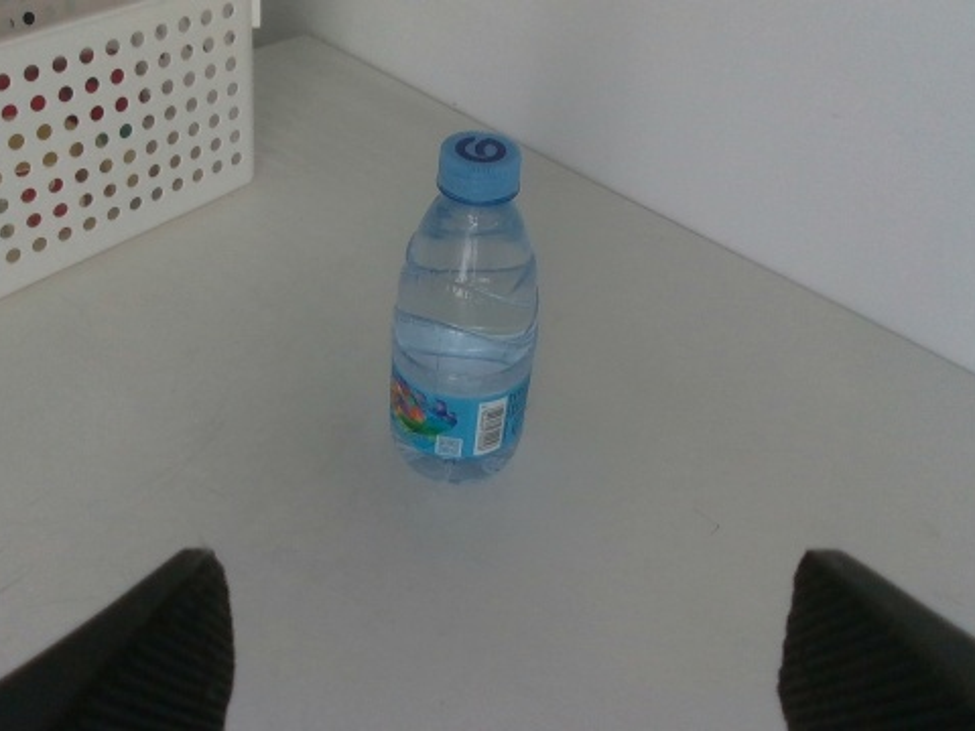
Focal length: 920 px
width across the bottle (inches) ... 2.3
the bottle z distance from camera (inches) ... 14.3
